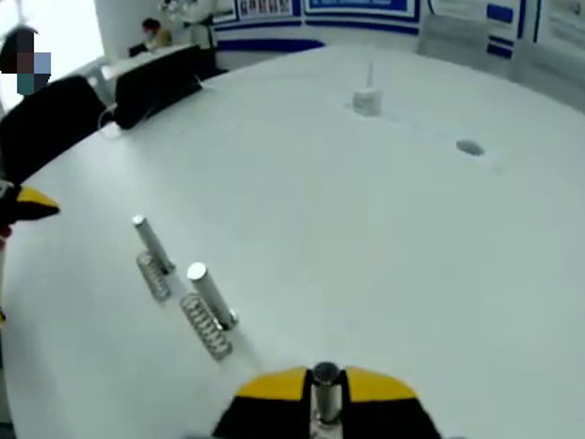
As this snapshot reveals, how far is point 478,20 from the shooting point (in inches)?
52.78

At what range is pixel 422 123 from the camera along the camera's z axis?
39.8 centimetres

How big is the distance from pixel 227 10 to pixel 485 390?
4.312m

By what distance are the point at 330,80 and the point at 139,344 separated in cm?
60.3

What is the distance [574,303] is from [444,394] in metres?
0.145

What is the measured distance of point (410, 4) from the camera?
1.640m

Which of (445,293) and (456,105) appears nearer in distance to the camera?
(445,293)

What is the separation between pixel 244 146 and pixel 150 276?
0.225m

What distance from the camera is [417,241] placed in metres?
0.230

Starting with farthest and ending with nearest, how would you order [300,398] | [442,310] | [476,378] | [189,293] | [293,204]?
[293,204], [189,293], [442,310], [476,378], [300,398]

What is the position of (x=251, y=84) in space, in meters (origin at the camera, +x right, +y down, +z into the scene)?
(-0.101, -0.311, 0.636)

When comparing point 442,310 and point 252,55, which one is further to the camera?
point 252,55

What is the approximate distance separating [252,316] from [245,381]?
0.048 meters

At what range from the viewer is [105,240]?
0.284 meters

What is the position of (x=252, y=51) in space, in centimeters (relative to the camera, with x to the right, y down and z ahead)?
(-55.2, -211.2, 332.4)

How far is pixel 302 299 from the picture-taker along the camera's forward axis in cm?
20.5

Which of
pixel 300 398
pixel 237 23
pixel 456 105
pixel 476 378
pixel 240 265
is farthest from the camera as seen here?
pixel 237 23

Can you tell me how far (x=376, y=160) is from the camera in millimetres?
329

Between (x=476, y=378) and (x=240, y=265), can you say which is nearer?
(x=476, y=378)

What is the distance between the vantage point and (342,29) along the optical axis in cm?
222.1

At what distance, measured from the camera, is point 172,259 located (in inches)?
9.78

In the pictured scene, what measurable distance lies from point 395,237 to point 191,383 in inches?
7.57

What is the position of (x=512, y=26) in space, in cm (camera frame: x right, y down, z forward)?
(131.3, -124.7, 118.0)
